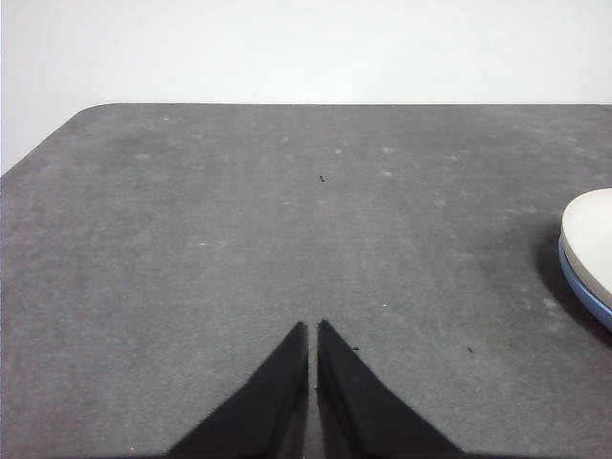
Next, the distance between the point at (18, 248) and the white plate seen at (592, 240).
=> 0.467 metres
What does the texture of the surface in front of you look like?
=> It is dark grey and finely speckled, with a few small marks.
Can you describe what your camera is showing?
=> A mostly bare dark grey surface against a white background, with part of a round white and blue object at the right edge and two dark gripper fingers at the bottom.
Checking: how far is the point at (18, 248) from my camera right now?
=> 0.354 metres
How much more distant than the point at (554, 407) is the point at (256, 321)?
=> 0.049 metres
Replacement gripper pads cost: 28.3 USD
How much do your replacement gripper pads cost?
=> They cost 28.3 USD.
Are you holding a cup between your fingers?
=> No, nothing is there.
Estimate how far from the lens the white plate seen at (592, 240) is.
=> 0.356 metres
